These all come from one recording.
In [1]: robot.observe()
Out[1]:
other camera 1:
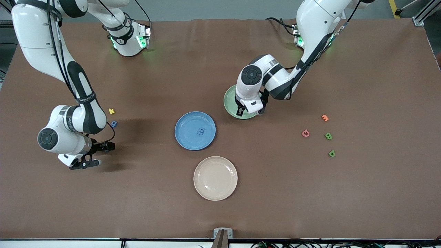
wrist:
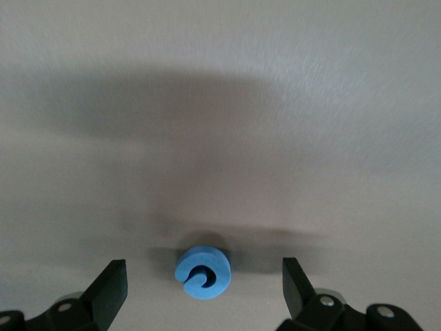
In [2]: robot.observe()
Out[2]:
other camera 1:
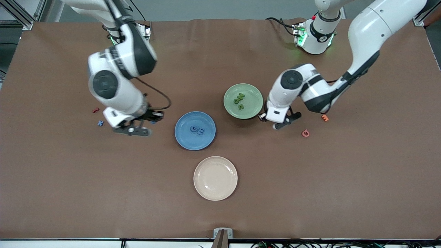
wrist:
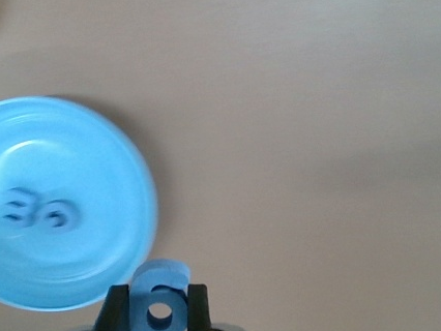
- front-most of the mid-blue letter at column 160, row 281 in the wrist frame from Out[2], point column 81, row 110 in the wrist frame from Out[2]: mid-blue letter at column 160, row 281 in the wrist frame from Out[2]
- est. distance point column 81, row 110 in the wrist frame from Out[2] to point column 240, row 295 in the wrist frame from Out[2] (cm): 23.6
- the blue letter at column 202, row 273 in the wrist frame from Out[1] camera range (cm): 15.5
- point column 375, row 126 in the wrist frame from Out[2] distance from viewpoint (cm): 37.3
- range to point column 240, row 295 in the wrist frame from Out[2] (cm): 40.3
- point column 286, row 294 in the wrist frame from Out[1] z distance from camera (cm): 13.9
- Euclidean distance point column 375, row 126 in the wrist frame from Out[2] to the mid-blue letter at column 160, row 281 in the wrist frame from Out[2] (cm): 28.8
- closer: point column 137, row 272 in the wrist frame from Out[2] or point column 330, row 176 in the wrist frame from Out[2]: point column 137, row 272 in the wrist frame from Out[2]
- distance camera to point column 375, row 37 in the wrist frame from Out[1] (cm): 12.5
